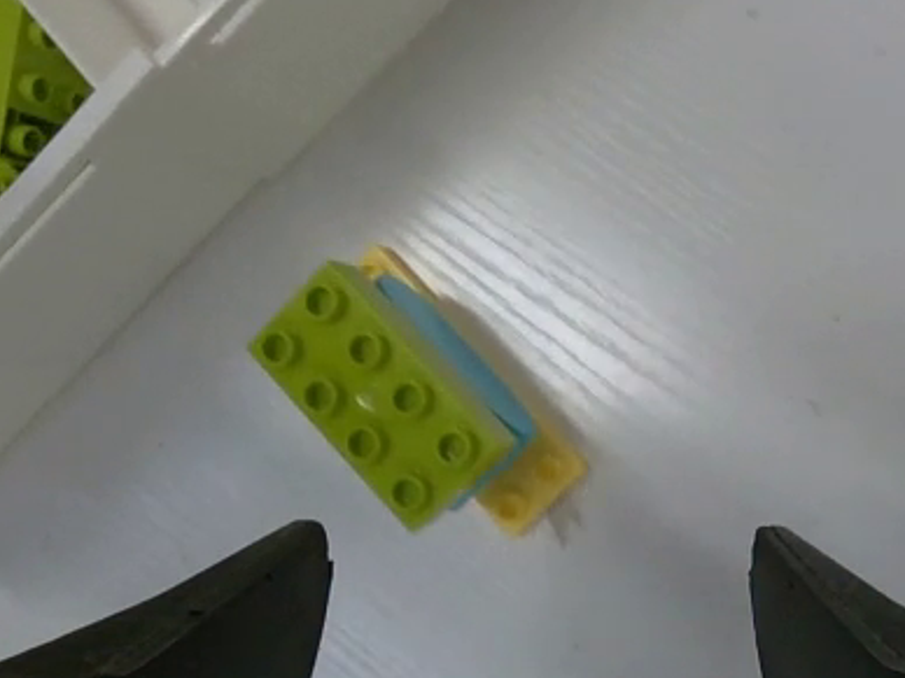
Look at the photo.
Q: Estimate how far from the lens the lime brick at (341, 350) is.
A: The z-distance from the camera to the lime brick at (341, 350) is 8.8 inches.
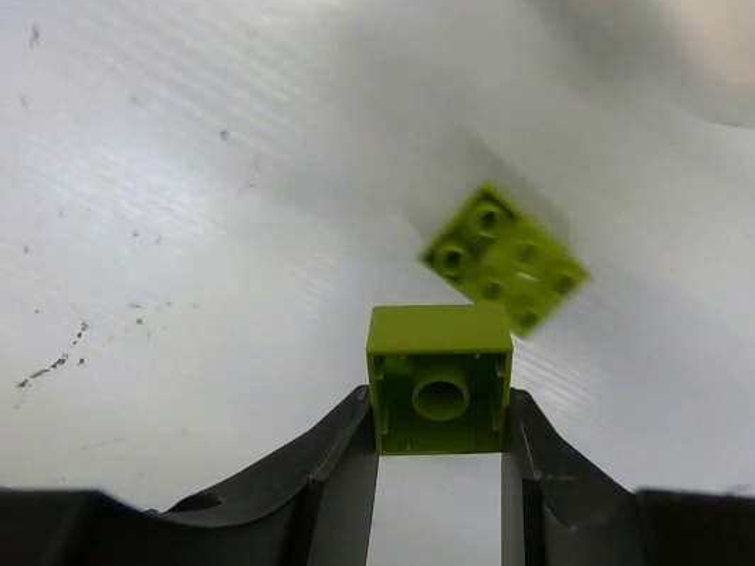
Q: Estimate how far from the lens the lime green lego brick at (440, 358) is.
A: The z-distance from the camera to the lime green lego brick at (440, 358) is 5.4 inches.
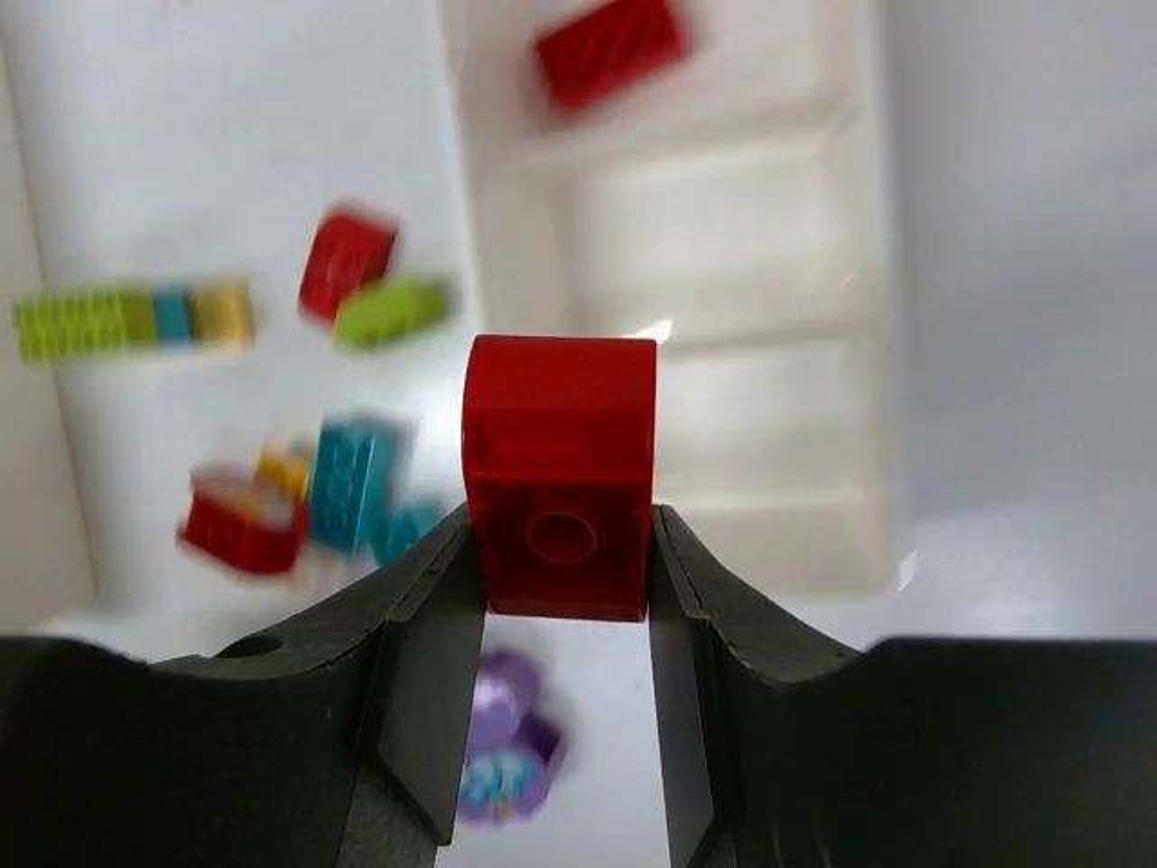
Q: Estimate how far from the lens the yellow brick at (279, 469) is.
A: The z-distance from the camera to the yellow brick at (279, 469) is 14.5 inches.
